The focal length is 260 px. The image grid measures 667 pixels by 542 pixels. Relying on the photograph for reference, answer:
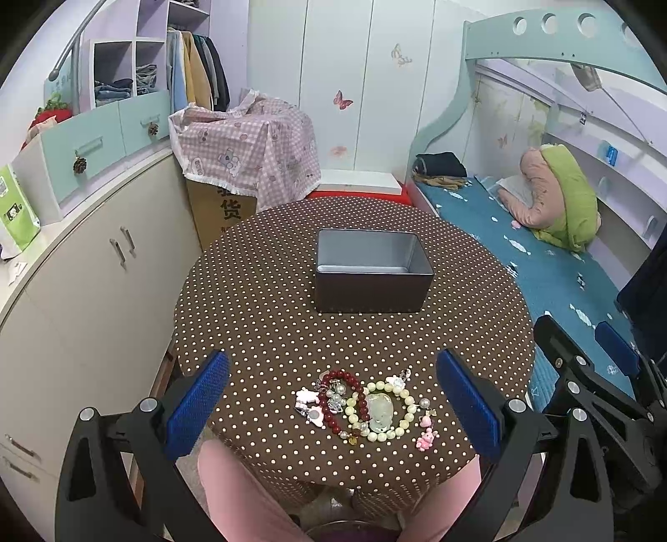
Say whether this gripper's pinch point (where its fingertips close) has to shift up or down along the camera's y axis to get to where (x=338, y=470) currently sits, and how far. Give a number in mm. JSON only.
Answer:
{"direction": "down", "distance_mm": 139}

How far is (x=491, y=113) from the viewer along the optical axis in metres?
1.299

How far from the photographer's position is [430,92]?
1.281 metres

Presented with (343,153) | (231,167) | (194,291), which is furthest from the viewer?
(343,153)

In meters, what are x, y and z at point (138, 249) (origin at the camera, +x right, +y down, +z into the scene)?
(-0.708, -0.111, 0.728)

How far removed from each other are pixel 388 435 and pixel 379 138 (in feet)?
5.714

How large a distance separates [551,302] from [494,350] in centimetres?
79.8

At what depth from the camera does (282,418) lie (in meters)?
0.225

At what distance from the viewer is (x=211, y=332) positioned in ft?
0.964

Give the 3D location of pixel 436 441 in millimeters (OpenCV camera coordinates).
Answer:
(102, 161, 207)

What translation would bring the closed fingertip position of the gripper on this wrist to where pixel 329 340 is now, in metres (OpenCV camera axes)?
(-0.006, 0.036, 0.168)

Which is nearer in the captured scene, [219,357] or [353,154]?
[219,357]

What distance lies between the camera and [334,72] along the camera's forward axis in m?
1.219

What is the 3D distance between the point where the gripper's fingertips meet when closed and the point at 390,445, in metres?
0.156

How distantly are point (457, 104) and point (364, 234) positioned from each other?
164.6 cm

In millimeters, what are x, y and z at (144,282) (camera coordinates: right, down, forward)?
(-715, 8, 776)

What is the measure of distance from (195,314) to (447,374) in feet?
1.050

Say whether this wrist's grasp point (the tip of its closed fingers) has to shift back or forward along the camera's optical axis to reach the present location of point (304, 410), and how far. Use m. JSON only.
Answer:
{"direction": "forward", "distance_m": 0.098}

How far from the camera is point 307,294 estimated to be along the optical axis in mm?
353

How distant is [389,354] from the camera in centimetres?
28.8

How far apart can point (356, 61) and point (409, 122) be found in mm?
549

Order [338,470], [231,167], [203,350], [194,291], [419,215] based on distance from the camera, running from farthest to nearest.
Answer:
[231,167] → [419,215] → [194,291] → [203,350] → [338,470]

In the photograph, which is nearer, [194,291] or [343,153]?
[194,291]

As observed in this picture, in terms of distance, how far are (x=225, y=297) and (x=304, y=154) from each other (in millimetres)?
1213

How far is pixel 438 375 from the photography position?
106 millimetres

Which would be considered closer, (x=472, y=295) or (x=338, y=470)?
(x=338, y=470)

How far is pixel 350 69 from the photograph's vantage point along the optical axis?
1206mm
